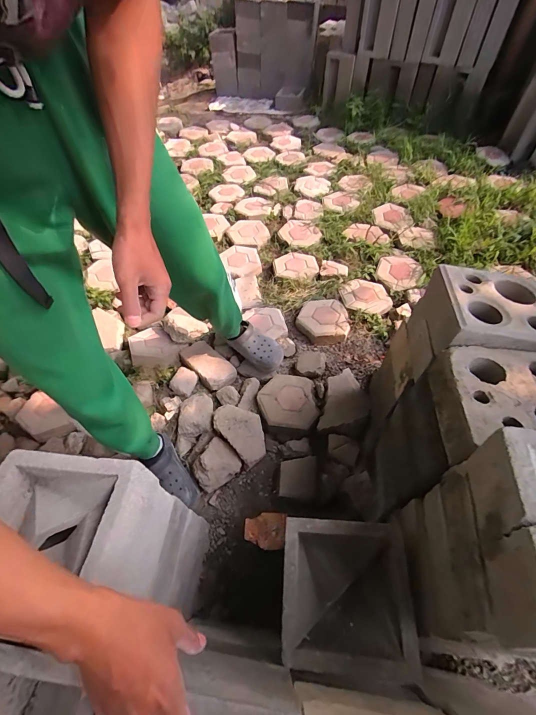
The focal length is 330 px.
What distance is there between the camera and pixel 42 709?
361 mm

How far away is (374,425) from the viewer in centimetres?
96.6

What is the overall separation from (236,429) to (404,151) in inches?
73.81

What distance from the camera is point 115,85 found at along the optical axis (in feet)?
1.14

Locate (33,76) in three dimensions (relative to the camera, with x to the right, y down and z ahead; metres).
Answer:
(-0.246, -0.295, 0.342)

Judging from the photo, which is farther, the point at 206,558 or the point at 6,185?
the point at 206,558

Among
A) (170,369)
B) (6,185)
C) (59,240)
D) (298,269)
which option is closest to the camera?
(6,185)

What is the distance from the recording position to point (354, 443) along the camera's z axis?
0.94 metres

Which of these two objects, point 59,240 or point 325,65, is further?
point 325,65

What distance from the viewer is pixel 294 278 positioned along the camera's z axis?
1.40 m

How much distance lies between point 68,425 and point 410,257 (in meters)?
1.47

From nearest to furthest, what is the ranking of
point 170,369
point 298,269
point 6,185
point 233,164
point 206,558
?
point 6,185 < point 206,558 < point 170,369 < point 298,269 < point 233,164

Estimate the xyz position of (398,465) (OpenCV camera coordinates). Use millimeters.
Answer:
(287, 238, 716)

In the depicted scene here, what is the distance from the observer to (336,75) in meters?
2.12

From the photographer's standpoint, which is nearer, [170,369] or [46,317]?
[46,317]

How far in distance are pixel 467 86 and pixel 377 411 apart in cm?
194.8

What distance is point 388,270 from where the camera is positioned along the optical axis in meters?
1.42

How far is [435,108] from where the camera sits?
72.26 inches

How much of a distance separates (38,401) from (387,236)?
5.072ft

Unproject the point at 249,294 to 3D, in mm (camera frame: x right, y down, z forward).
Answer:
(-76, -264, 1356)

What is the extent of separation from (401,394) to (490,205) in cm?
134.3

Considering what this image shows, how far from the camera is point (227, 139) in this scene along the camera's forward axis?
2173mm

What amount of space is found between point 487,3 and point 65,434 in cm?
264.6
